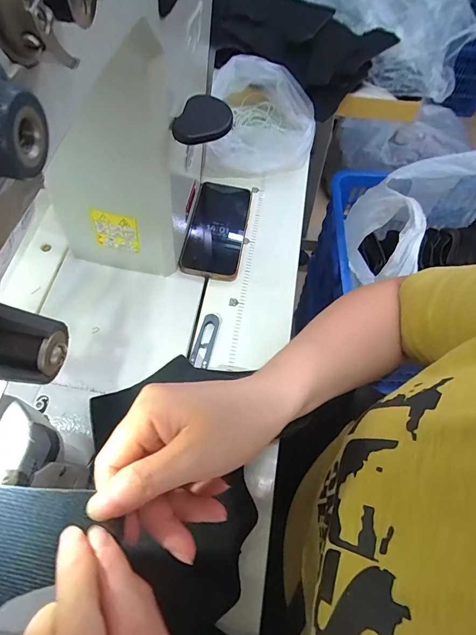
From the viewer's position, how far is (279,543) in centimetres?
44.7

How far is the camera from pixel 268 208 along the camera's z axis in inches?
21.18

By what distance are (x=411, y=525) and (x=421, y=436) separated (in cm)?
4.6

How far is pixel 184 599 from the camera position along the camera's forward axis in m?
0.286

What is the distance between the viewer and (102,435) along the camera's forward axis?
1.156 feet

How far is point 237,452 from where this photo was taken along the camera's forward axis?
0.211 meters

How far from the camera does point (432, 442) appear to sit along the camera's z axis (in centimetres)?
20.7

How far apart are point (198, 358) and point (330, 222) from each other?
570mm

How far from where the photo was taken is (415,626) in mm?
175

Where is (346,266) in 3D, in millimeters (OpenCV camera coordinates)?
(200, -95, 685)

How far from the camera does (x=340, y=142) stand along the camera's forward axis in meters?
1.423

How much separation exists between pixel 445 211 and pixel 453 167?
0.419ft

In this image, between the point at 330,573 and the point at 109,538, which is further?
the point at 330,573

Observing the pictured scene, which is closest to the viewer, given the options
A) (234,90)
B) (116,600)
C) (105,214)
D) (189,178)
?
(116,600)

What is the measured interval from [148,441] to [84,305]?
0.276 m

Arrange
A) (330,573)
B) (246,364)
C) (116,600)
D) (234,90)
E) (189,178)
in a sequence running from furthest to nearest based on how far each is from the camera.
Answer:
1. (234,90)
2. (189,178)
3. (246,364)
4. (330,573)
5. (116,600)

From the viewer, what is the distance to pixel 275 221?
529 mm

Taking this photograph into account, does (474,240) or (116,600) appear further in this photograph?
(474,240)

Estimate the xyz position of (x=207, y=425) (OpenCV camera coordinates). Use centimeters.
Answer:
(-1.7, 6.1, 21.0)

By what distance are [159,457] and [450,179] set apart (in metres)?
0.839

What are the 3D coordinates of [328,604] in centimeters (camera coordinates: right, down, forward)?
(5.0, 16.0, 20.8)

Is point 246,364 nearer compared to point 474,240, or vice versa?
point 246,364

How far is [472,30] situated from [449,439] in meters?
0.654
